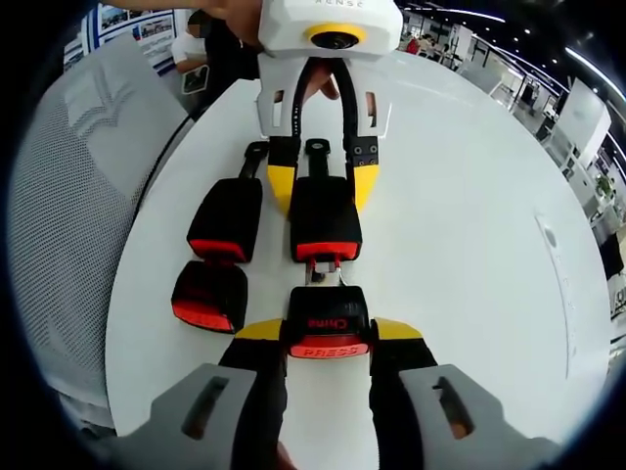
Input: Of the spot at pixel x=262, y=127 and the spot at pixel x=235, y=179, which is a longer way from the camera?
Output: Looks like the spot at pixel x=235, y=179.
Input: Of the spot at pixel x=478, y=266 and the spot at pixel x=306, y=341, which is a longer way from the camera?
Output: Looks like the spot at pixel x=478, y=266.
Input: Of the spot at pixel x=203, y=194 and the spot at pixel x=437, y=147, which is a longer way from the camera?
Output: Looks like the spot at pixel x=437, y=147.
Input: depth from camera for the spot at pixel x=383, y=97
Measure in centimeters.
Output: About 12.2 centimeters from the camera.
